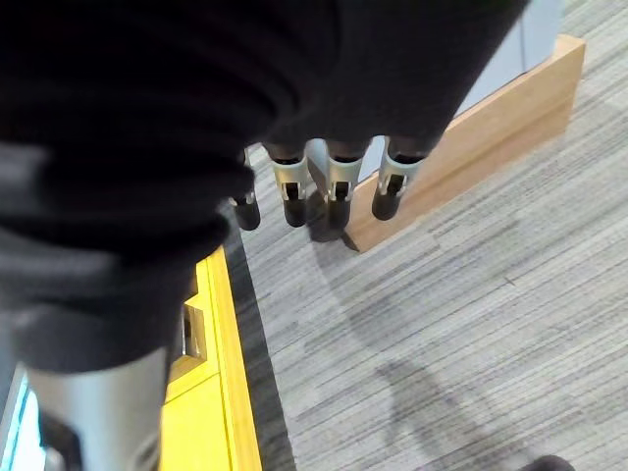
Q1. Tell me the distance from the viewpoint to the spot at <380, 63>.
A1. 6.5 cm

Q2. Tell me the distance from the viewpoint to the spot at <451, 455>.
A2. 49.2 cm

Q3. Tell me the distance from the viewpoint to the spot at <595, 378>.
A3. 44.7 cm

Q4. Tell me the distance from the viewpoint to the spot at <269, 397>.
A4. 67.9 cm

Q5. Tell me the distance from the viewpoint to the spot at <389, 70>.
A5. 6.8 cm

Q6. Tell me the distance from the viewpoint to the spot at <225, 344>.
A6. 53.5 cm

